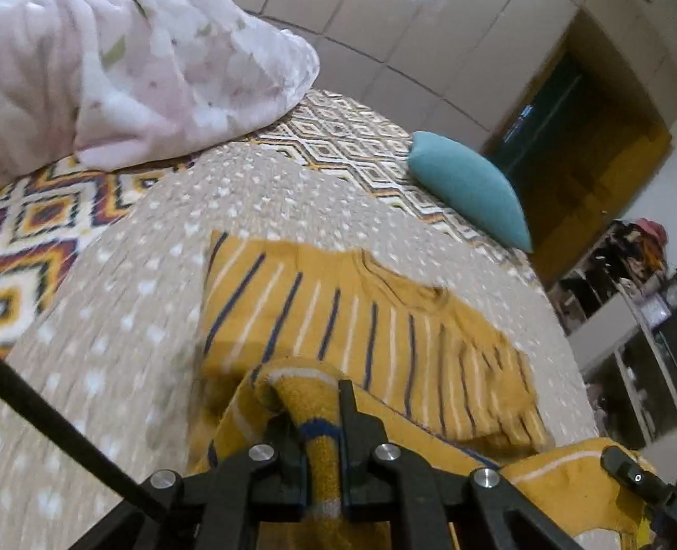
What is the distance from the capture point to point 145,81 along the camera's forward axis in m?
0.282

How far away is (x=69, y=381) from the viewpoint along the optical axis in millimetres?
152

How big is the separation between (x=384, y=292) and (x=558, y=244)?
2823 millimetres

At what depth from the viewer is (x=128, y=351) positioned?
0.636 feet

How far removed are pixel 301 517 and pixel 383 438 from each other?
0.117 ft

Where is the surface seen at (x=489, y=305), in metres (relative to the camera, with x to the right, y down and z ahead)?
(0.266, 0.049, 0.519)

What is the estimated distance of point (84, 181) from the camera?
0.948 ft

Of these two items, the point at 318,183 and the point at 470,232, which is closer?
the point at 318,183

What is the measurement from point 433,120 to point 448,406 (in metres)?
2.084

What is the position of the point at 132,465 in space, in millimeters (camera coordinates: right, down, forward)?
(-129, 116, 142)

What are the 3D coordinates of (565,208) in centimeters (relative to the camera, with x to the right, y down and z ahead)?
(214.1, -68.5, 242.4)

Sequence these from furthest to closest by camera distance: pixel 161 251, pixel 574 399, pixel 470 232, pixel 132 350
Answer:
pixel 470 232, pixel 574 399, pixel 161 251, pixel 132 350

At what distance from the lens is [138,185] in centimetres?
32.9

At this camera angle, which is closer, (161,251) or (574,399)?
(161,251)

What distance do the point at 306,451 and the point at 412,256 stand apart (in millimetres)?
446

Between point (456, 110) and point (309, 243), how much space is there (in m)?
2.007

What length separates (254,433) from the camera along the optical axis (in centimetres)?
11.5

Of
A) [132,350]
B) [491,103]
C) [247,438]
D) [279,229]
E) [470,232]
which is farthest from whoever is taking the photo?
[491,103]

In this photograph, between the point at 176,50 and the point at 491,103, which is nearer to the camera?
the point at 176,50

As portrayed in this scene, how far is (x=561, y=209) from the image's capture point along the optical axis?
8.085ft

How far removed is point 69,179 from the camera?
27.7cm

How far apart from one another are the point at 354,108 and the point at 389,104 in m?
0.901

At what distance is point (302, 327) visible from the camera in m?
0.250
